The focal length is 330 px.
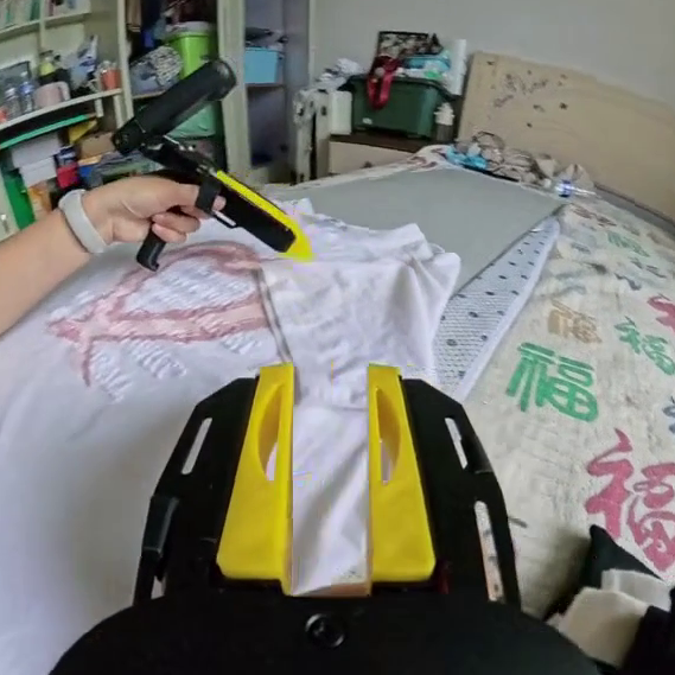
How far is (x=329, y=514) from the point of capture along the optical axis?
20.5cm

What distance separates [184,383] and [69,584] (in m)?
0.20

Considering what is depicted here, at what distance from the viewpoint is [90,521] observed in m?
0.18

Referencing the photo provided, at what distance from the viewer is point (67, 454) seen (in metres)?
0.22

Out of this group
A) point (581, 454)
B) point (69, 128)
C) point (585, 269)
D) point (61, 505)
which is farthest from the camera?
point (69, 128)

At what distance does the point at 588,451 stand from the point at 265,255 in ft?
1.61

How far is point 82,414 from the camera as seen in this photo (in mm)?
252

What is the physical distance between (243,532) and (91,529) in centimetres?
21.6

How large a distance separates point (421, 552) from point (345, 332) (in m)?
0.31

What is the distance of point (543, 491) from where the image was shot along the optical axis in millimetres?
234

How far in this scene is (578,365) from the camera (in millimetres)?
359

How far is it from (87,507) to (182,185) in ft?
0.99

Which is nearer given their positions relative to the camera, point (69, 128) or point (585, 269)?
point (585, 269)

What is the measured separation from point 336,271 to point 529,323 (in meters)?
0.28

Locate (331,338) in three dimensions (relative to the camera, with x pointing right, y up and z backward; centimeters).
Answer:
(-0.6, -0.1, -35.1)

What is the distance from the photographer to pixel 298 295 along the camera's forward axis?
414mm

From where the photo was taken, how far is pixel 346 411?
0.905 ft

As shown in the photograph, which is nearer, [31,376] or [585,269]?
[31,376]

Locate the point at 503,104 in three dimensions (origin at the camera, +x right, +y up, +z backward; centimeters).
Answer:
(101.8, 145.1, -165.6)

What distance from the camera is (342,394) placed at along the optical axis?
289 millimetres

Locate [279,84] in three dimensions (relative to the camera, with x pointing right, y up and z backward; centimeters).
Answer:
(-47.6, 218.8, -242.2)

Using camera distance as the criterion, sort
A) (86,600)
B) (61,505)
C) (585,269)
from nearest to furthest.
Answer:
(86,600) < (61,505) < (585,269)

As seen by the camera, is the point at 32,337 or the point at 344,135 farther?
the point at 344,135
